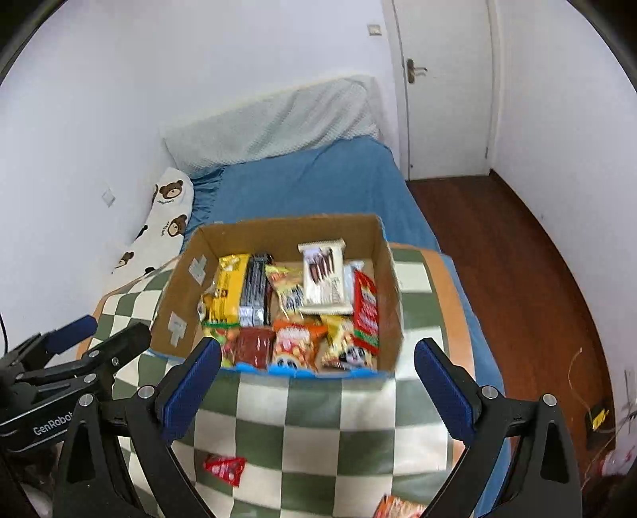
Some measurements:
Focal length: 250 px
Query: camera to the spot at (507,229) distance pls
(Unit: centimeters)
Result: Looks like 136.7cm.
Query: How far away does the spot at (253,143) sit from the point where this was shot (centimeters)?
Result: Depth: 151.3cm.
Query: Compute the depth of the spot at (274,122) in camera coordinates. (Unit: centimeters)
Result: Its depth is about 141.0cm.
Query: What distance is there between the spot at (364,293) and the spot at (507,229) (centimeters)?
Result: ~168.4cm
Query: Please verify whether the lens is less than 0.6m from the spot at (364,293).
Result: Yes.
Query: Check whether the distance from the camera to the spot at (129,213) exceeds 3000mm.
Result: No.
